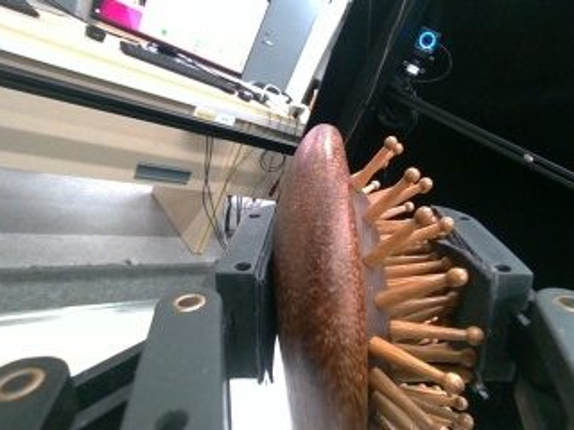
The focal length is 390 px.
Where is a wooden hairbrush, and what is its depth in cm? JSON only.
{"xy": [377, 371], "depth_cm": 8.1}
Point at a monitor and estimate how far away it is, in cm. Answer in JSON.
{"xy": [205, 29], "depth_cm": 158.5}
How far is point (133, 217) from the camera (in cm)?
182.3
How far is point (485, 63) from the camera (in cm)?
125.5
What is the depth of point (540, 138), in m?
1.114
